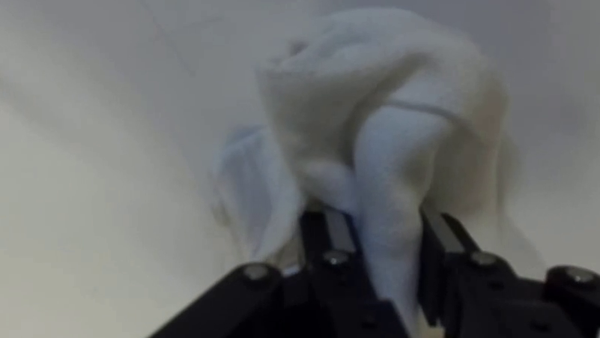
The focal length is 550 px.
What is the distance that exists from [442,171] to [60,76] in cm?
12.4

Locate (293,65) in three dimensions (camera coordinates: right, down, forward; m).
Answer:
(-0.002, -0.029, 0.157)

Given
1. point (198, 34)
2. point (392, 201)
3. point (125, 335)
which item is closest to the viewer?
point (392, 201)

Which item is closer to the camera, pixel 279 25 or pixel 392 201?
pixel 392 201

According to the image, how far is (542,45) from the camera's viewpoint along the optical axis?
17.8 centimetres

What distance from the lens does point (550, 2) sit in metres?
0.17

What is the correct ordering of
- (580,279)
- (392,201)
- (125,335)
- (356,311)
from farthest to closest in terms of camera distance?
(125,335)
(392,201)
(580,279)
(356,311)

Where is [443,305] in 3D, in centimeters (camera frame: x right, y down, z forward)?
(3.6, 3.5, 14.1)

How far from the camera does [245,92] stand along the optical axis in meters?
0.18

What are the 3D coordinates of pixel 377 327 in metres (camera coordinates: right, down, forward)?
(0.014, 0.028, 0.097)

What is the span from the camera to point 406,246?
15.3 cm

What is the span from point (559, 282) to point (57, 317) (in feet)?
0.55

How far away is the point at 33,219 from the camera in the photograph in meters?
0.19

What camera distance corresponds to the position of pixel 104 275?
196 millimetres

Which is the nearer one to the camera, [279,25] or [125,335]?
[279,25]

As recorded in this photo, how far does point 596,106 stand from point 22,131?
18.9cm

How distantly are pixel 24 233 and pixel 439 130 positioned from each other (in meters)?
0.14

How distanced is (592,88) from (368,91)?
80 millimetres

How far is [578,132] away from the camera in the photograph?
0.612 ft

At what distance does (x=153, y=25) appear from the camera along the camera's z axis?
0.561ft

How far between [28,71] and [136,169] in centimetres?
4.6

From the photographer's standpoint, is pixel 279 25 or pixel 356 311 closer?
pixel 356 311

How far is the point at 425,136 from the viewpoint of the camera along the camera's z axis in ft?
0.49
